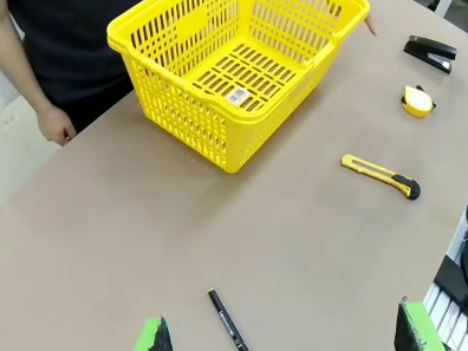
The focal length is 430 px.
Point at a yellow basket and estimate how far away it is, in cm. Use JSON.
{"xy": [226, 50], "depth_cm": 79.1}
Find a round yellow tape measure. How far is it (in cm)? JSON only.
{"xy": [417, 103], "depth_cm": 78.4}
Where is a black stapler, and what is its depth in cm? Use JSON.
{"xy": [433, 52], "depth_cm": 85.5}
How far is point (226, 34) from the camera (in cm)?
77.7
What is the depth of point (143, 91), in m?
0.603
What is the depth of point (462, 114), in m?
0.821
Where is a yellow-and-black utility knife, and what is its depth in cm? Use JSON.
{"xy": [404, 184], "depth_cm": 69.0}
